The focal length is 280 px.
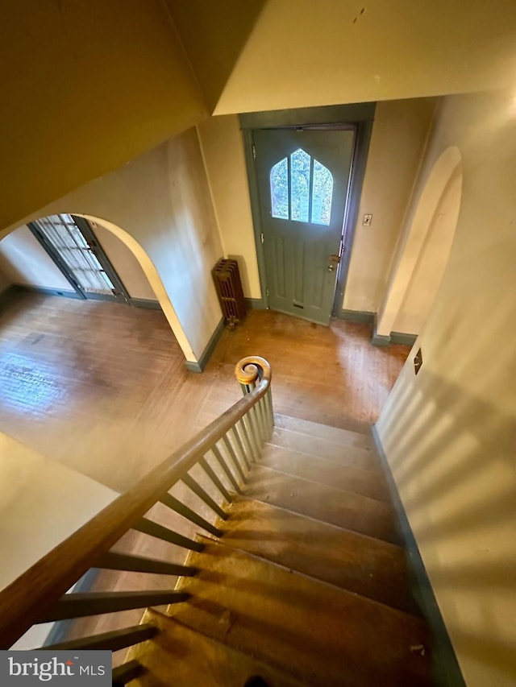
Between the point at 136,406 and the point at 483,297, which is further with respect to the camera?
the point at 136,406

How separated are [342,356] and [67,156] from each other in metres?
2.79

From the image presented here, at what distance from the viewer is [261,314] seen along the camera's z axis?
361 cm

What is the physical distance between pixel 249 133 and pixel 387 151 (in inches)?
43.9

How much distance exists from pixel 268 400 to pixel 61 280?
387 cm

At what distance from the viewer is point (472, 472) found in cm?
101

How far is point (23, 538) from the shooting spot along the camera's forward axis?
1703mm

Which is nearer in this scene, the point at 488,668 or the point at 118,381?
the point at 488,668

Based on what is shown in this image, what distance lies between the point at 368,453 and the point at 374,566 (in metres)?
0.83

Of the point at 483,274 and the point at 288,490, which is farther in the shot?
the point at 288,490

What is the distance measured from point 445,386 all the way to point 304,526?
0.96 m

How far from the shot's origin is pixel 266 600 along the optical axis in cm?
111

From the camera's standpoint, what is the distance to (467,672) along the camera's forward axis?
0.90 m

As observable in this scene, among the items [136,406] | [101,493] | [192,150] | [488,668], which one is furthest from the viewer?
[136,406]

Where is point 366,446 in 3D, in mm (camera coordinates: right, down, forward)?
(823, 783, 2127)

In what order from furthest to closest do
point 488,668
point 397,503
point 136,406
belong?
point 136,406 > point 397,503 > point 488,668

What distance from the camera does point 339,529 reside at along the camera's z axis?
1.39 metres

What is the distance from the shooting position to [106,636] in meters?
0.73

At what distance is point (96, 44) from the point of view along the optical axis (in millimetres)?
757

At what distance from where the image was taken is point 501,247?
95 cm

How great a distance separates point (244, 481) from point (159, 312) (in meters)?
2.74

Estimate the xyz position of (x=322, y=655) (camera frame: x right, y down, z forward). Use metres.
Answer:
(0.23, 1.11, 1.00)

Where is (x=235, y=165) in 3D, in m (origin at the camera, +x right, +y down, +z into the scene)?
(-0.20, -1.62, 2.55)
